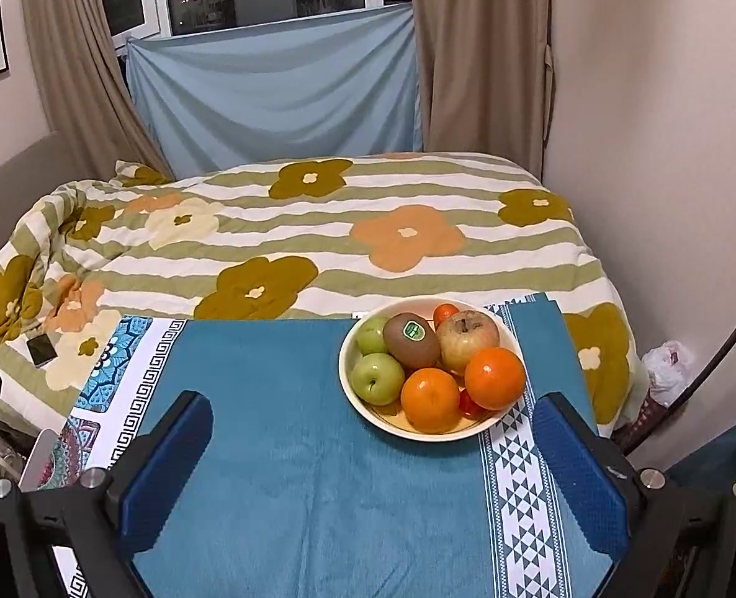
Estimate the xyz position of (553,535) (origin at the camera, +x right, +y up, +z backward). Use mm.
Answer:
(170, -219, -271)

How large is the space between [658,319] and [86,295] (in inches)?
62.89

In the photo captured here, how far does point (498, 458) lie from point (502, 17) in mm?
1486

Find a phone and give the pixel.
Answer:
[41, 349]

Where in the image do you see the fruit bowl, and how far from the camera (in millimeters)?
(363,411), 360 millimeters

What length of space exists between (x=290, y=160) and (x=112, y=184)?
87.8 centimetres

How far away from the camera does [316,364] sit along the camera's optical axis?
45.2 centimetres

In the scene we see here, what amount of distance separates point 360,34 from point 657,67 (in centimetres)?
112.8

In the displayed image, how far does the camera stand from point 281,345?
48.1 centimetres

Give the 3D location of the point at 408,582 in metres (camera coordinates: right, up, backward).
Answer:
(0.034, -0.243, -0.258)

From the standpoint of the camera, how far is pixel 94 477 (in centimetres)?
6.3

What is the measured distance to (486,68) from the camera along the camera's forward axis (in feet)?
4.094

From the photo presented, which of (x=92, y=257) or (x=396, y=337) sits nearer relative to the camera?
(x=396, y=337)

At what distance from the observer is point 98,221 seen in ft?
3.597

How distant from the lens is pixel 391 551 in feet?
0.926

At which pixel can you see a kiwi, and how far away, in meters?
(411, 341), 0.373 meters

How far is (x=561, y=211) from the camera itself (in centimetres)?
97.0

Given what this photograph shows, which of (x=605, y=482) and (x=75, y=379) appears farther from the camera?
(x=75, y=379)

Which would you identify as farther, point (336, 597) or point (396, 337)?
point (396, 337)

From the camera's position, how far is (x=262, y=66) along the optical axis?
1.339 m
